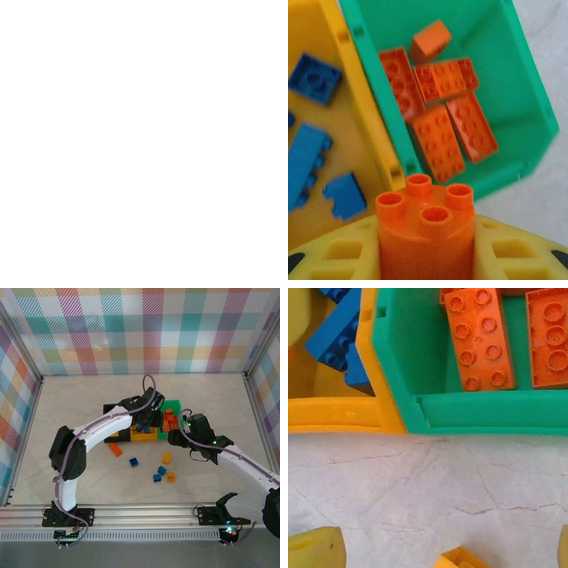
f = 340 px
Pixel (437, 325) lies at a distance from the green bin seen at (505, 416) of about 84 mm.
A straight line from pixel (514, 565) to pixel (428, 474) would be 80 mm long.
In this image, the depth of pixel (505, 515) is roughly 209 mm.
The z-distance from the camera to the green bin seen at (505, 416) is 180 mm.
